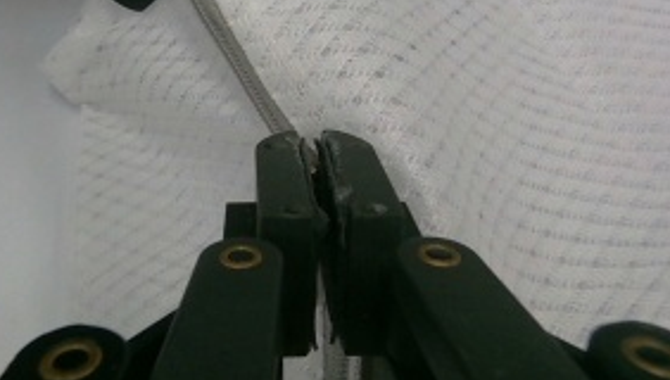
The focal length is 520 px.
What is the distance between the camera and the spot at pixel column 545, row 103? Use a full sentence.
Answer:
Measured from the camera, the spot at pixel column 545, row 103 is 15.7 centimeters away.
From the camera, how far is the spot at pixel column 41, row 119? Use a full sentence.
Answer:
The spot at pixel column 41, row 119 sits 17.9 centimeters from the camera.
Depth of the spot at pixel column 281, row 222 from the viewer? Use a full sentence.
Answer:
The distance from the camera to the spot at pixel column 281, row 222 is 7.7 centimeters.
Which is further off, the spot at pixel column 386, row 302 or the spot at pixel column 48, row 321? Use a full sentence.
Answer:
Comparing the spot at pixel column 48, row 321 and the spot at pixel column 386, row 302, the more distant object is the spot at pixel column 48, row 321.
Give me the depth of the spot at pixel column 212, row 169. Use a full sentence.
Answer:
The spot at pixel column 212, row 169 has a depth from the camera of 15.4 centimeters.
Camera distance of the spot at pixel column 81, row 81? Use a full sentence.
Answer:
In this image, the depth of the spot at pixel column 81, row 81 is roughly 17.5 centimeters.
